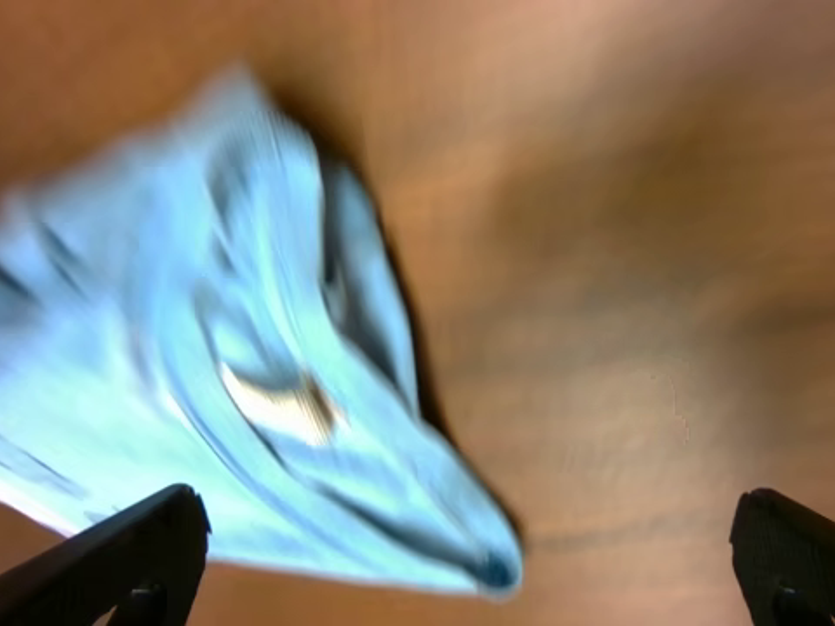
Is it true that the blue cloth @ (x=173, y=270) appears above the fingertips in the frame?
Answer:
Yes.
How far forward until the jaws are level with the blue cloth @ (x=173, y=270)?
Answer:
Around 13.8 centimetres to go.
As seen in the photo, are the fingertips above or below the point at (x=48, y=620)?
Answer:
The fingertips appear above the point at (x=48, y=620) in the photo.
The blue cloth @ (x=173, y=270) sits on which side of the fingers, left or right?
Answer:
My answer: left.
